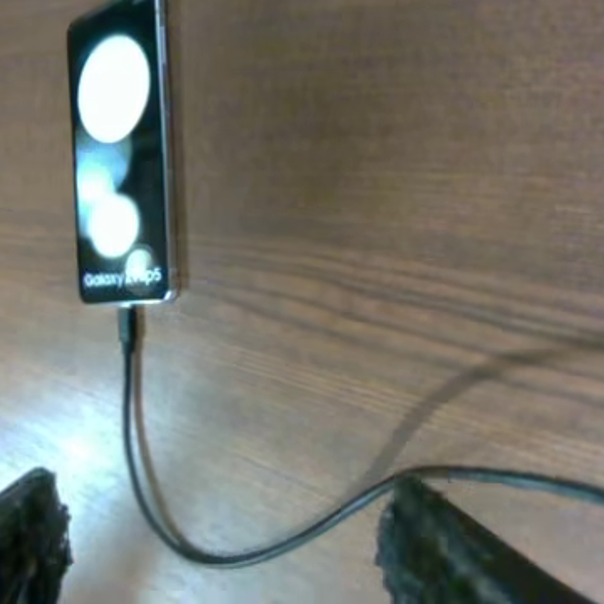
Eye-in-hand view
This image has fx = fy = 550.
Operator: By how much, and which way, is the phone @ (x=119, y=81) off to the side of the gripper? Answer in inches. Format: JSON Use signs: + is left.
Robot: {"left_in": 2.4}
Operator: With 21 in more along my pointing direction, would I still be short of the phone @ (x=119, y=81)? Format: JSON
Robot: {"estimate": false}
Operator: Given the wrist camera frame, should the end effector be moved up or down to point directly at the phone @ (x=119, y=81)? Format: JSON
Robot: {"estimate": "up"}
